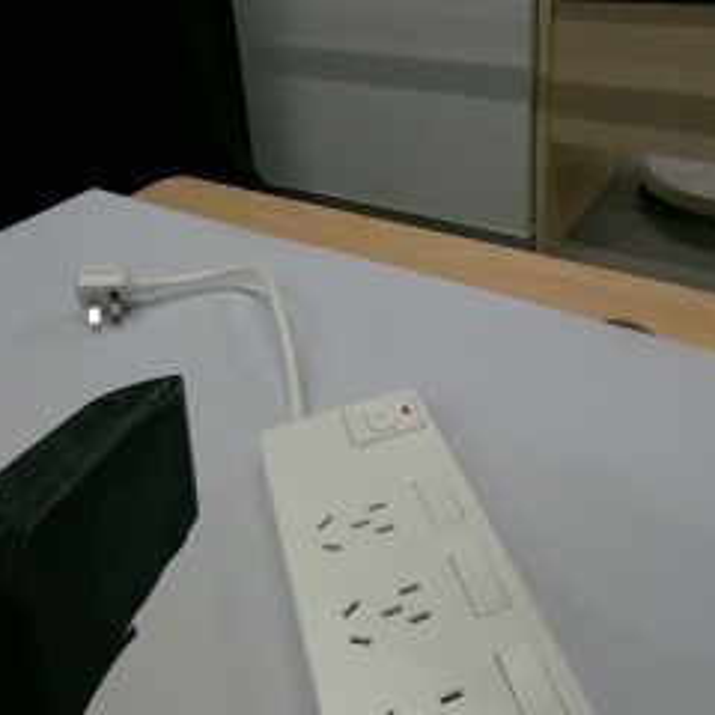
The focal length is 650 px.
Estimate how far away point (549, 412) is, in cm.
35.6
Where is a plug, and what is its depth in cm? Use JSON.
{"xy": [105, 287], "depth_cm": 44.2}
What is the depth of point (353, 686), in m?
0.221
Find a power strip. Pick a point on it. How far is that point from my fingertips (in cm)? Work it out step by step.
Where the fingertips would meet: pixel (478, 407), depth ~ 11.2 cm
Power strip: pixel (427, 633), depth ~ 23.4 cm
Forward = object depth - fingertip depth = 23.4 - 11.2 = 12.2 cm
Right of the fingertips ~ -0.9 cm
Down from the fingertips ~ 9.1 cm
Distance = sqrt(forward**2 + right**2 + down**2) = sqrt(12.2**2 + (-0.9)**2 + 9.1**2) = 15.2 cm
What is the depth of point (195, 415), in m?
0.375
